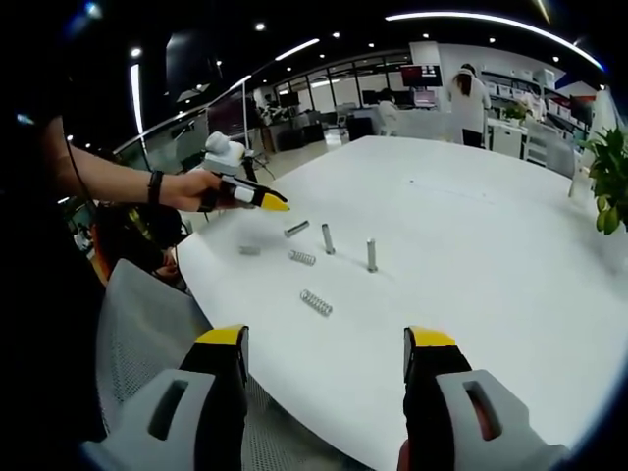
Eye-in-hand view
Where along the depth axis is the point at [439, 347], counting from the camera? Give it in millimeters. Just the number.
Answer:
75
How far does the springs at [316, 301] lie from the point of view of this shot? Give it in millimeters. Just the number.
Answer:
281
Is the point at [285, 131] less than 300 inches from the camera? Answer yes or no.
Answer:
Yes
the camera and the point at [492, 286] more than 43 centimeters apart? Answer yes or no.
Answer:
No
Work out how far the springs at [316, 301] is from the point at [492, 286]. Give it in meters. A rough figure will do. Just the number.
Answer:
0.27
